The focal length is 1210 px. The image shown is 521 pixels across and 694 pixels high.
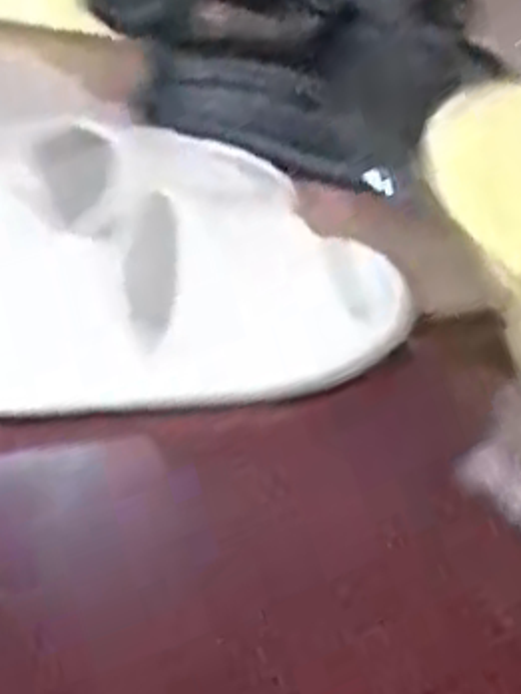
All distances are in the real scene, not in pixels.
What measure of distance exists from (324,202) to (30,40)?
0.884ft

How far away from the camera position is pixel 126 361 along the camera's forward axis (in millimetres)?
751

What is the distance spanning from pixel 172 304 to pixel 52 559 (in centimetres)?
39.3

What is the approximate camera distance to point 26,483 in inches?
39.16

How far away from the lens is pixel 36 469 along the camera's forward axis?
3.242 feet

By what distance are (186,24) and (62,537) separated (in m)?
0.438

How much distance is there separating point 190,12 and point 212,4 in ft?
0.061

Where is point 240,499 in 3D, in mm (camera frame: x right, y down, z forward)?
(-17, 126, 999)

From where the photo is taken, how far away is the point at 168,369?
0.739 m

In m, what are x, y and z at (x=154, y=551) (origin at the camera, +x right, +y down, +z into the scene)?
(-0.090, 0.174, 1.026)

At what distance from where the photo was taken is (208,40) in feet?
3.024

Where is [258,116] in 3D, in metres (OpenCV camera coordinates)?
(-0.002, -0.157, 0.826)

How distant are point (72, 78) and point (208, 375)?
1.042 feet

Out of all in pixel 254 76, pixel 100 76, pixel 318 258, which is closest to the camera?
pixel 318 258

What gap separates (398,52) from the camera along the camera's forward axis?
35.57 inches

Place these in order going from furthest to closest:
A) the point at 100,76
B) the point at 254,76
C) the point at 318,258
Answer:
the point at 100,76, the point at 254,76, the point at 318,258

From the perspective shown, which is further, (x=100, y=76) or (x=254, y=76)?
(x=100, y=76)

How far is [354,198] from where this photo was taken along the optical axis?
837mm

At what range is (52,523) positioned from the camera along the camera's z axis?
1.024 meters

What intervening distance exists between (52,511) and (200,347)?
0.339 m

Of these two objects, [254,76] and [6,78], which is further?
[6,78]

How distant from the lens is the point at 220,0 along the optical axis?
0.947 meters

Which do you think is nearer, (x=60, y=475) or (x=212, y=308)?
(x=212, y=308)
